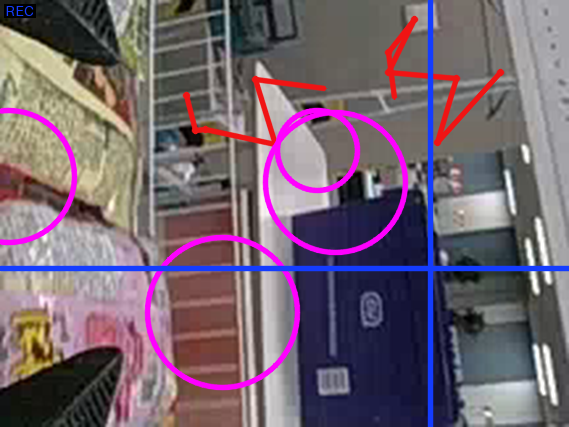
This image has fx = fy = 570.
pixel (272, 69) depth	2.4 m.
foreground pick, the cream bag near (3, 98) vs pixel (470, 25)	The cream bag near (3, 98).
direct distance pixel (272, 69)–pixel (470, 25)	0.8 m.
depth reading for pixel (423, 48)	2.3 m.
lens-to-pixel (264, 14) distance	2.1 m.
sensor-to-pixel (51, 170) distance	0.4 m.
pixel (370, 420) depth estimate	1.2 m.
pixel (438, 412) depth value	1.1 m.
